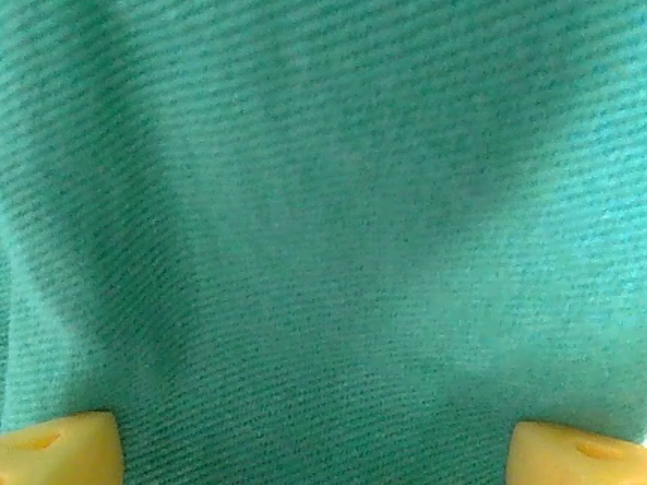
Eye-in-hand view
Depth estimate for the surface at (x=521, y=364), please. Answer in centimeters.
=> About 8.4 cm from the camera.
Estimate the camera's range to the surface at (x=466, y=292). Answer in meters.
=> Approximately 0.080 m.
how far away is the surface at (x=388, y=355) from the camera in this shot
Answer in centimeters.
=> 8.9 cm.
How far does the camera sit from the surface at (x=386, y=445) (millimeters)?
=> Estimated at 95 mm.
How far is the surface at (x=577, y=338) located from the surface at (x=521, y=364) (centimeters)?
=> Just about 0.9 cm.
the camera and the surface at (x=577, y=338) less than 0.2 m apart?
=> yep
